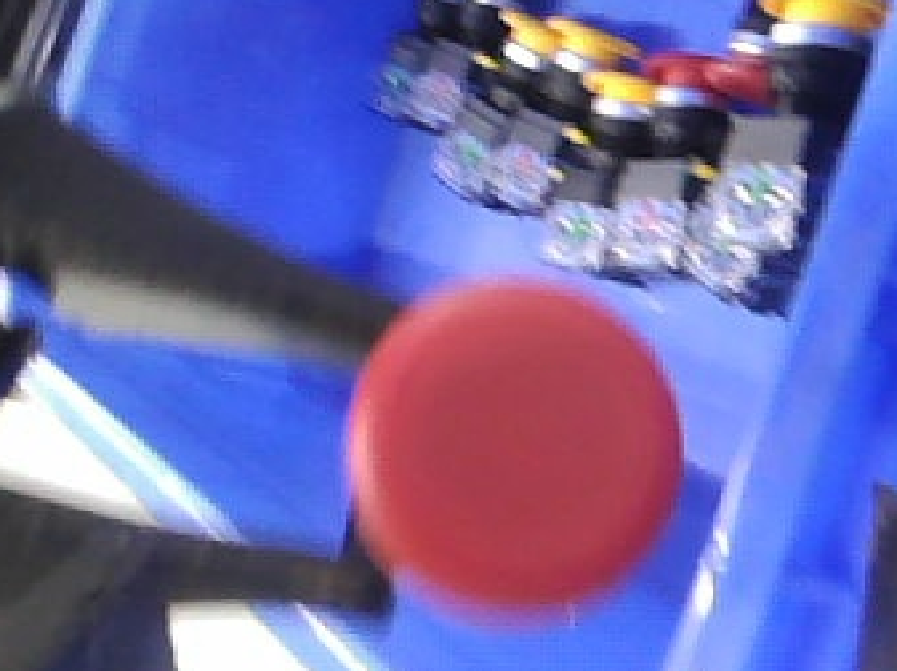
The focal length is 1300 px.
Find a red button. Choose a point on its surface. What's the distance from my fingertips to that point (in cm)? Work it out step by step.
Where the fingertips would meet: at (515, 611), depth ≈ 11.7 cm
Red button: at (512, 416), depth ≈ 13.6 cm
Ahead = object depth − fingertip depth = 13.6 − 11.7 = 1.9 cm
Right of the fingertips ≈ 0.0 cm
Down from the fingertips ≈ -1.5 cm
Distance = √(ahead² + right² + down²) = √(1.9² + 0.0² + (-1.5)²) = 2.4 cm
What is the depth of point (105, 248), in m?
0.168
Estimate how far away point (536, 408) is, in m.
0.136
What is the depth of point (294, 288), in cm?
16.7
